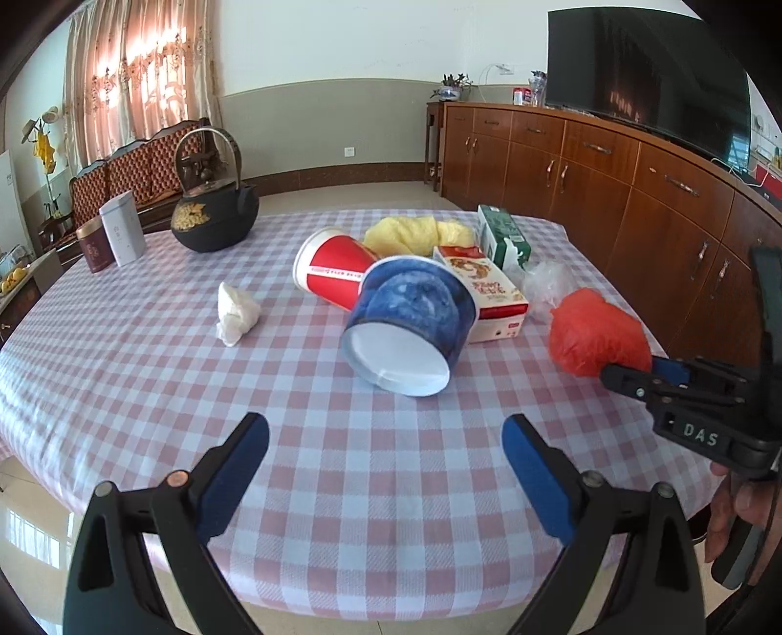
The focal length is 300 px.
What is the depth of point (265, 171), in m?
2.134
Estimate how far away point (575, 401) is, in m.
0.186
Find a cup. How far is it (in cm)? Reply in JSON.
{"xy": [330, 265], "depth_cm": 23.8}
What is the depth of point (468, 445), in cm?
16.8
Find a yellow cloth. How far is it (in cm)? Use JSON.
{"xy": [397, 234], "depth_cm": 29.2}
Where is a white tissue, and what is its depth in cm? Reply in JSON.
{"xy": [237, 309], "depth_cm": 22.9}
